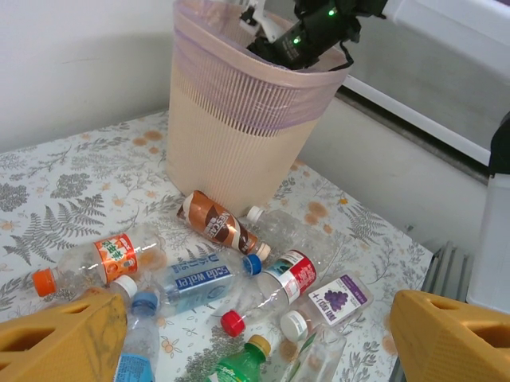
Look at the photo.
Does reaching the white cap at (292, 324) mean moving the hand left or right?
right

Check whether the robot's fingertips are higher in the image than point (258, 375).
yes

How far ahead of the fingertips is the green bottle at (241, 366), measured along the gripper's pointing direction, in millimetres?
164 millimetres

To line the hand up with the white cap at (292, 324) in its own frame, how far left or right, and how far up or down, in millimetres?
right 52 millimetres, down 276 millimetres

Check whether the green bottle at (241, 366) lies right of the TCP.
no

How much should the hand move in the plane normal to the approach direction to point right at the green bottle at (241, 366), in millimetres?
left 15 millimetres, down 259 millimetres

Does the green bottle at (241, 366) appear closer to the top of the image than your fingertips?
no

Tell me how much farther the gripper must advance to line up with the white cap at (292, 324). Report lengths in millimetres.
239 millimetres

